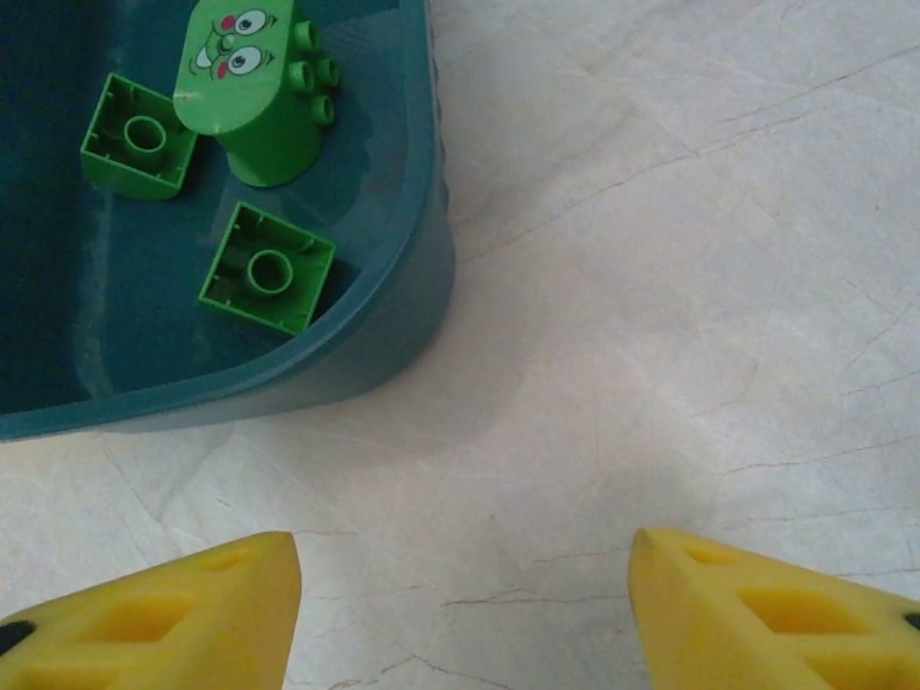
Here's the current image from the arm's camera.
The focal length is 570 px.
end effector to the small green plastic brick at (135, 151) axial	5 inches.
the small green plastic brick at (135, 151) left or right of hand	Left.
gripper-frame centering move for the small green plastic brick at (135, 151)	Left by 4 inches, up by 2 inches.
